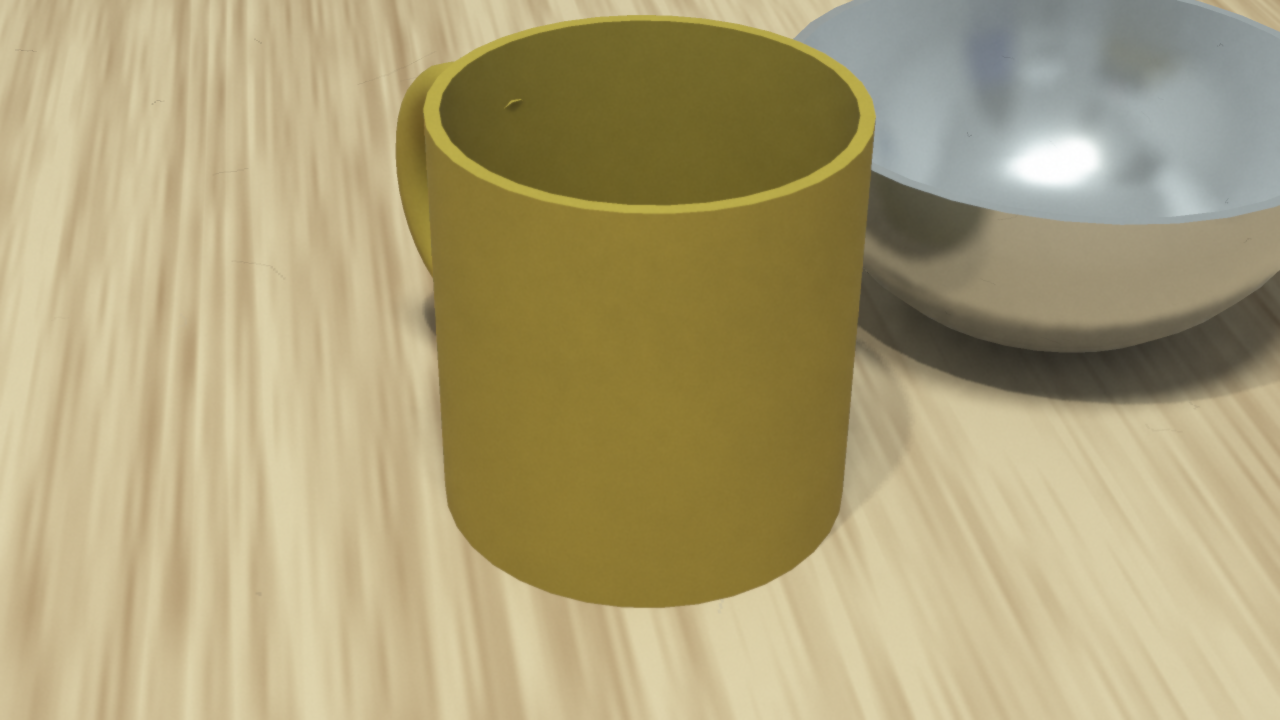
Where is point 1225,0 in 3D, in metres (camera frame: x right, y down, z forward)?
(0.202, -0.124, 0.648)

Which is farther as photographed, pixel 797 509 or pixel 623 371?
pixel 797 509

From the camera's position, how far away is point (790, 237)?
1.122 ft

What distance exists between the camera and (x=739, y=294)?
343 mm

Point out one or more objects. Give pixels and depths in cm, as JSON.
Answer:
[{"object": "mug", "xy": [642, 326], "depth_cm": 34.3}]

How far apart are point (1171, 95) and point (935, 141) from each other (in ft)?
0.209

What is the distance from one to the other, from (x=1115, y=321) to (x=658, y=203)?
0.106 meters

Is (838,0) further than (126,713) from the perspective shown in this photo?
Yes

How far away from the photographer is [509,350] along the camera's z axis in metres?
0.356

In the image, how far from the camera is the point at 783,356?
1.169 ft

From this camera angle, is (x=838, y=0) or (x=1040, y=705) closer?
(x=1040, y=705)

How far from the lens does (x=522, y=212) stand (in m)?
0.337

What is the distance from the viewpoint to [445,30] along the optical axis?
61.9 cm

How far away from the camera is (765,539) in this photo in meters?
0.379

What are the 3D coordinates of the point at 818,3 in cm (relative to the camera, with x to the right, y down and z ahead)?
(6.1, -12.2, 64.2)

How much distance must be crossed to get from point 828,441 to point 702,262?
0.063m

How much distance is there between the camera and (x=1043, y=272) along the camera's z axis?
409 millimetres

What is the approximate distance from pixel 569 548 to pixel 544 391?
1.46 inches
